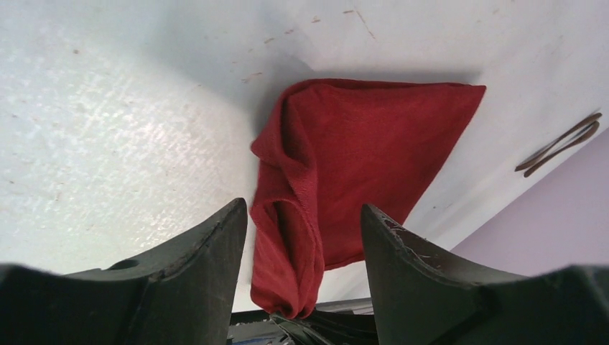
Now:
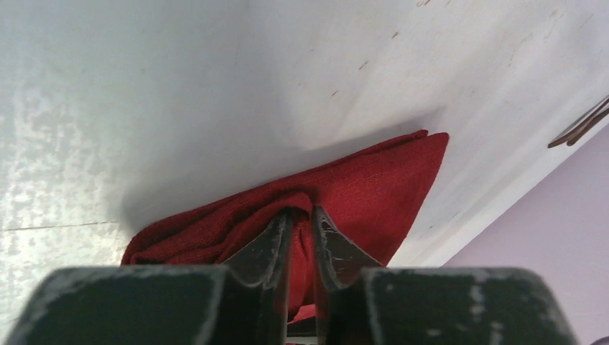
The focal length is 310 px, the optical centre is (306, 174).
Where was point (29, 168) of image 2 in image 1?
out of view
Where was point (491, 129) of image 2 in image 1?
[504, 116]
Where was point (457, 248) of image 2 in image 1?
hidden
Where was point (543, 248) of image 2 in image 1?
hidden
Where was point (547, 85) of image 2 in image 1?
[537, 98]
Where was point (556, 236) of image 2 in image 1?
[504, 263]
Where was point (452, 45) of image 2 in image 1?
[523, 26]
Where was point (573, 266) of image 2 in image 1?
hidden
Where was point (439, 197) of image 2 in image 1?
[455, 170]
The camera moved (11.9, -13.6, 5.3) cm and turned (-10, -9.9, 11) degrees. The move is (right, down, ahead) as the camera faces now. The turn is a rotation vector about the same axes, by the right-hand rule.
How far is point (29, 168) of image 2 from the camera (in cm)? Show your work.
In image 1: out of view, so can't triangulate
Estimated depth ≈ 7.8 cm
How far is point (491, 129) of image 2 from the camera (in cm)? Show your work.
In image 1: (504, 116)
Lens distortion: small
Without the rotation = (504, 116) rotated by (10, 9.9, -11) degrees = (582, -7)
Disparity in y = -7 - 129 = -136 px
Pixels from centre = -7 - 174 = -181 px
Depth = (focal length × move down - pixels from centre × move ahead) / disparity = (310 × (-13.6) - (-181) × 5.3) / (-136) = (-4216 - (-959.3)) / (-136) = -3256.7 / (-136) = 23.9 cm
